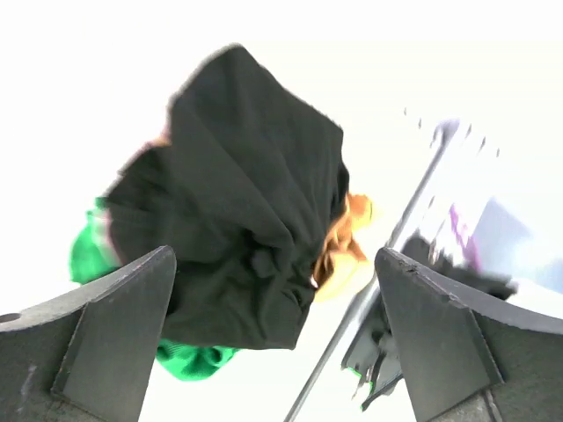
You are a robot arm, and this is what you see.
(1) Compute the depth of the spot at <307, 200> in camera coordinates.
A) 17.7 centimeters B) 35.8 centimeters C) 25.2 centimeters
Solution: C
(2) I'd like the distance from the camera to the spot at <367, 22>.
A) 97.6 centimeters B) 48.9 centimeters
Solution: B
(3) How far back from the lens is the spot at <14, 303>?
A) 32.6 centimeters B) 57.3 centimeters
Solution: A
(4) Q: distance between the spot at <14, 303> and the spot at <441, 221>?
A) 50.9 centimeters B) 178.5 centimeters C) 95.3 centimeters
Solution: A
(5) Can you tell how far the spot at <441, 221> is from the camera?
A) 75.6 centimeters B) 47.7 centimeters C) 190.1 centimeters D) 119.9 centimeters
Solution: B
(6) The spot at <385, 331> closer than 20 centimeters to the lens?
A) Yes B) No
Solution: B
